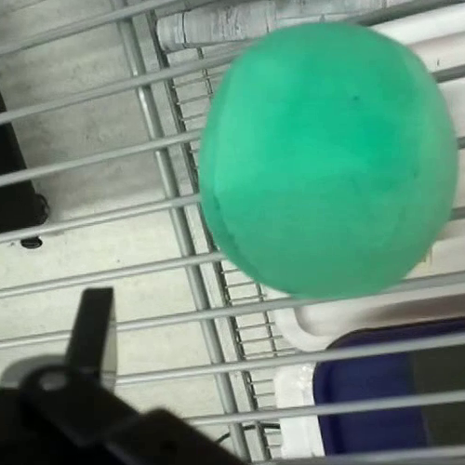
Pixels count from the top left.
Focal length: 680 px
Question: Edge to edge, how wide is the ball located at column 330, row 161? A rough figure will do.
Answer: 6 centimeters

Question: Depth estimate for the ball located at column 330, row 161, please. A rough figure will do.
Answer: 15 centimeters

